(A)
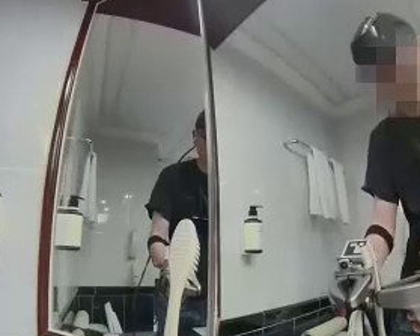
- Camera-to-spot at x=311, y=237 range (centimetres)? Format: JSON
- {"answer_cm": 107.7}
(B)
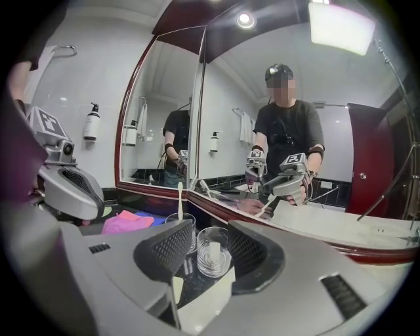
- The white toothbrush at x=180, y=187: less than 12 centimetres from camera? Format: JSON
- {"answer": false}
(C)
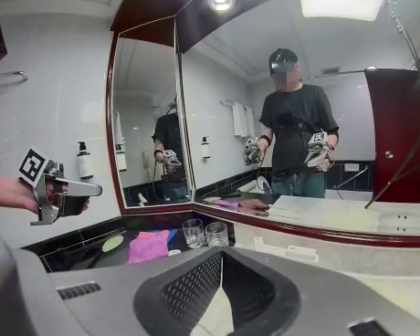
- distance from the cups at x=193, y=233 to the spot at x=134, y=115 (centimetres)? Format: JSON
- {"answer_cm": 182.0}
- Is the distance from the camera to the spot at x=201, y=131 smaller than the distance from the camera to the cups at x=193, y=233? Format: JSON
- {"answer": false}
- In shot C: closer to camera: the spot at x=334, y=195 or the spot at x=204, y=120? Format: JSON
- {"answer": "spot at x=204, y=120"}
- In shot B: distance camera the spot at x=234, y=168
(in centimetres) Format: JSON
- {"answer_cm": 111.8}
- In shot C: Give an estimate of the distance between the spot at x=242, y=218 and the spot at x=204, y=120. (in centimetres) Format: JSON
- {"answer_cm": 88.6}
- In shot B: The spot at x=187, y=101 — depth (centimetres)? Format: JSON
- {"answer_cm": 163.0}
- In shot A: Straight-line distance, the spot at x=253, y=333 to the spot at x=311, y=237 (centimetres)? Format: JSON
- {"answer_cm": 57.6}
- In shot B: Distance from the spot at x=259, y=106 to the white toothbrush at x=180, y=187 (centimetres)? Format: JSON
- {"answer_cm": 187.5}
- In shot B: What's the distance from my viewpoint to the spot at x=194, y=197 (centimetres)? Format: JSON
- {"answer_cm": 31.9}
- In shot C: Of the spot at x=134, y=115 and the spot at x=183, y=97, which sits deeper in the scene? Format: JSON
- {"answer": "spot at x=134, y=115"}
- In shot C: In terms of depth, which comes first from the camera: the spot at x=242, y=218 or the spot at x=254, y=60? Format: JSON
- {"answer": "spot at x=242, y=218"}
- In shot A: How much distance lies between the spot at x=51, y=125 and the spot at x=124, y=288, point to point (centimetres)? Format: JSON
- {"answer_cm": 131.4}
